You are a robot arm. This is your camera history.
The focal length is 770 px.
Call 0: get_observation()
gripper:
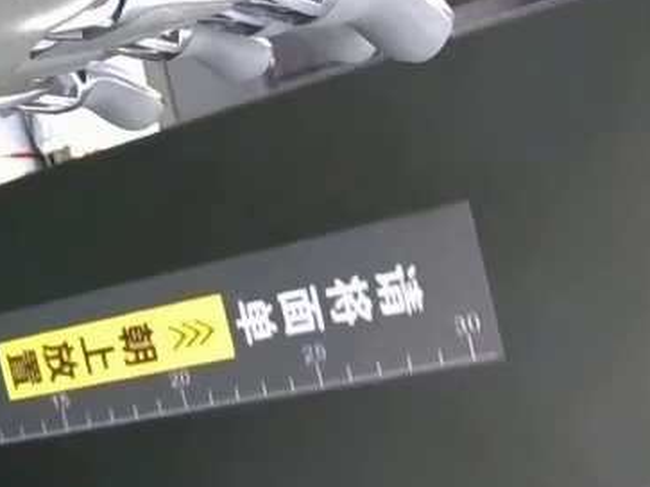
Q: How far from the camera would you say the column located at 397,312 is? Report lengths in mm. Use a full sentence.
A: In camera coordinates, the column located at 397,312 has a depth of 229 mm.
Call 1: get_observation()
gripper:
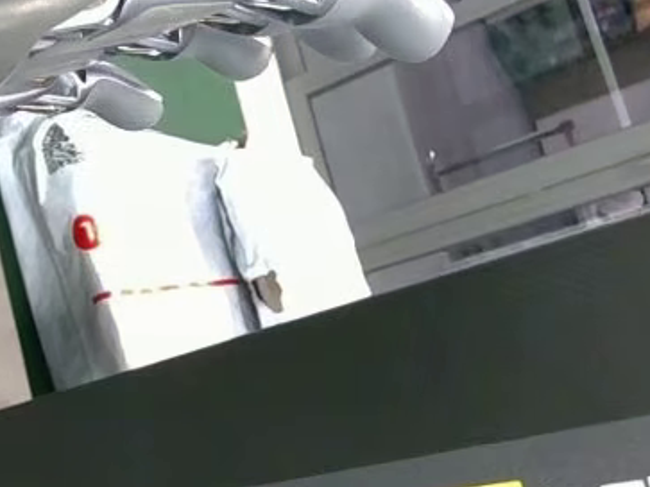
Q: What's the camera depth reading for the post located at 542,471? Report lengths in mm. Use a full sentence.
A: The distance from the camera to the post located at 542,471 is 196 mm.
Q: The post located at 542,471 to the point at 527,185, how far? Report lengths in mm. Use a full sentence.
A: The 3D distance between the post located at 542,471 and the point at 527,185 comes to 2257 mm.
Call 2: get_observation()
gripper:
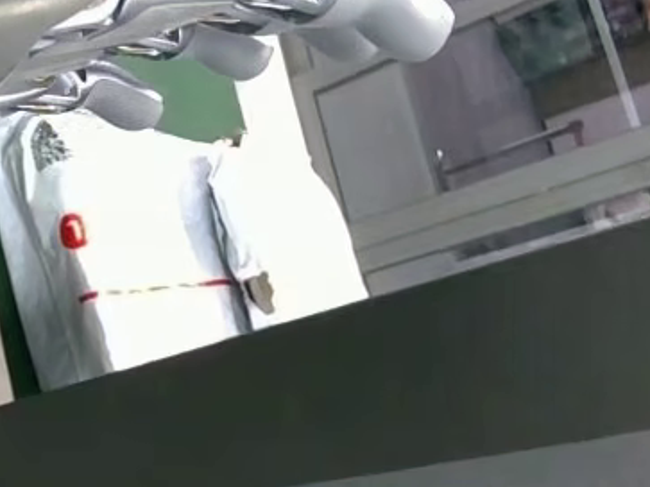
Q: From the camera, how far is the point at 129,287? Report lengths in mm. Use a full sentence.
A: The distance between the camera and the point at 129,287 comes out to 379 mm.
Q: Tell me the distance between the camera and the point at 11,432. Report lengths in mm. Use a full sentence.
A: In this image, the depth of the point at 11,432 is roughly 258 mm.
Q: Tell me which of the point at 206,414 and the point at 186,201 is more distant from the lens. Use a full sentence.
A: Between the point at 206,414 and the point at 186,201, the one lying at greater depth is the point at 186,201.
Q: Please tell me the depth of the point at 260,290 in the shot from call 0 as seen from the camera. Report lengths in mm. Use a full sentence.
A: The depth of the point at 260,290 in the shot from call 0 is 237 mm.
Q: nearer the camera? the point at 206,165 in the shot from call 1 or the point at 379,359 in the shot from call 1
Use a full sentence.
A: Of the point at 206,165 in the shot from call 1 and the point at 379,359 in the shot from call 1, the camera is closer to the point at 379,359 in the shot from call 1.
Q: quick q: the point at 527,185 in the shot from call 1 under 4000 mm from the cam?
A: yep
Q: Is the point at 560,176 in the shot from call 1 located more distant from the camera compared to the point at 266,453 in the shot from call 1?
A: yep
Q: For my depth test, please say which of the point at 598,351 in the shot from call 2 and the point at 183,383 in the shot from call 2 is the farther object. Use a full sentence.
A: Ranking the point at 598,351 in the shot from call 2 and the point at 183,383 in the shot from call 2 by depth, the farther comes out as the point at 183,383 in the shot from call 2.
